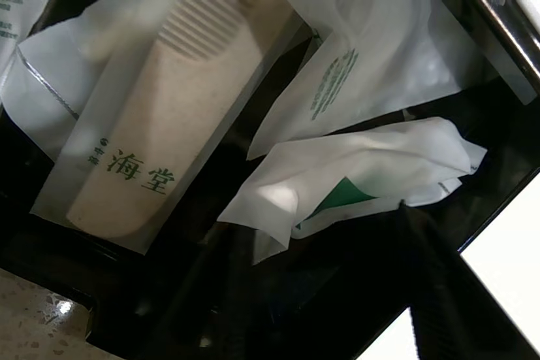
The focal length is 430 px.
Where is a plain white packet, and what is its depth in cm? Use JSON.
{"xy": [399, 162], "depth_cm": 13.3}
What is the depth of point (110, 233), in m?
0.14
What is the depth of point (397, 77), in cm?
12.6
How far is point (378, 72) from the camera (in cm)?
12.2
